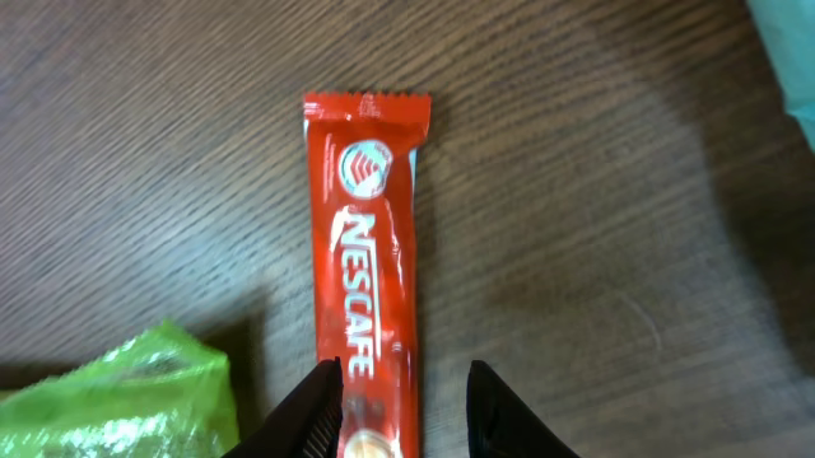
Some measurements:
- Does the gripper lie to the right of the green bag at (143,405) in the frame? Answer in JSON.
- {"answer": true}
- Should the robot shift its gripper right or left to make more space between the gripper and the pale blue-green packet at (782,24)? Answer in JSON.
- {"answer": "left"}
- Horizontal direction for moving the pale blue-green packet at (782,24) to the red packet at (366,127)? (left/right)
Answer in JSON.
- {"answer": "left"}
